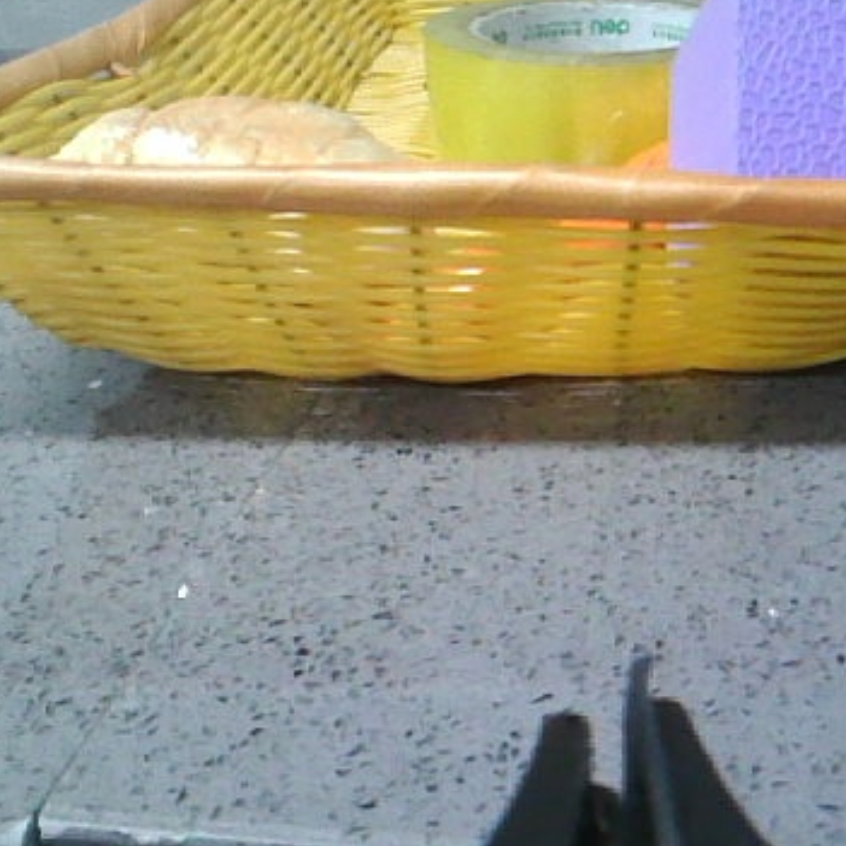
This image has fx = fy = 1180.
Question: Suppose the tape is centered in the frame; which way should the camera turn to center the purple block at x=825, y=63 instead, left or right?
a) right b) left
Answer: a

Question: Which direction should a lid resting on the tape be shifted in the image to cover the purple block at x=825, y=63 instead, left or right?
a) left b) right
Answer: b

